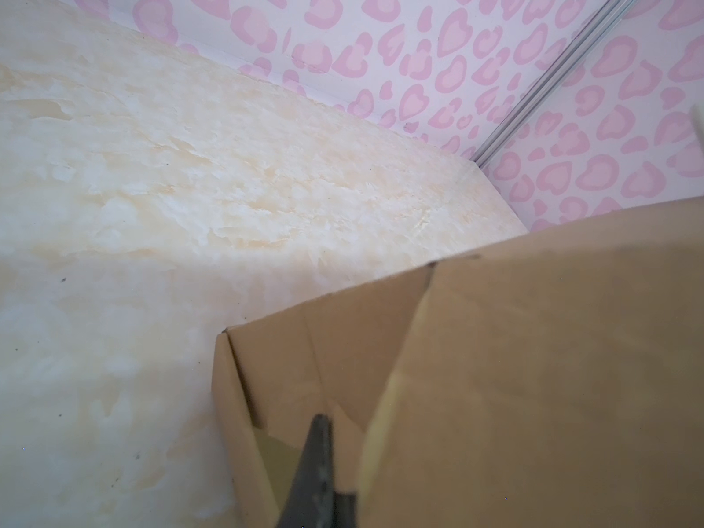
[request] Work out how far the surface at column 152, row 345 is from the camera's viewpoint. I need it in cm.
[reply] 18.8 centimetres or so.
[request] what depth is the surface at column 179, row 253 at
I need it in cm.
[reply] The depth is 23.5 centimetres.
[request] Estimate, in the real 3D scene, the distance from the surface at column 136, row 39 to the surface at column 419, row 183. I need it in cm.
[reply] Estimated: 48.3 centimetres.
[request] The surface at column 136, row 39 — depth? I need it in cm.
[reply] Maybe 38.0 centimetres.
